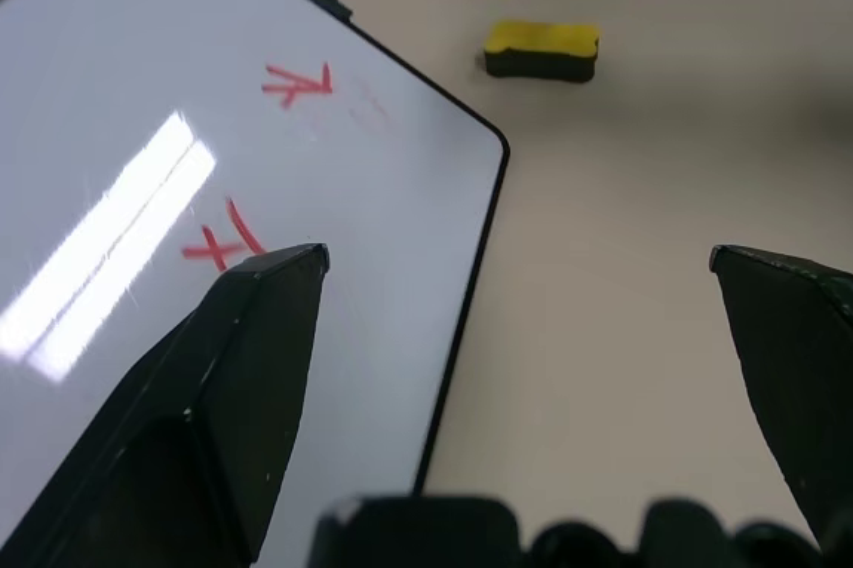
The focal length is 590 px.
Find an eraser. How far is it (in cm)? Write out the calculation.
Pixel: (540, 51)
Edge pixels: (484, 47), (596, 54)
Size in the image = sqrt((596 - 484)^2 + (54 - 47)^2) = 112 px
Real size: about 6.5 cm
Distance from the camera = focal length * real size / size in the image = 590 * 6.5 / 112 = 34.2 cm
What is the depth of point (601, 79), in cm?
34.6
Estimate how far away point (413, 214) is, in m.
0.244
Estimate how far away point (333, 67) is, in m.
0.257
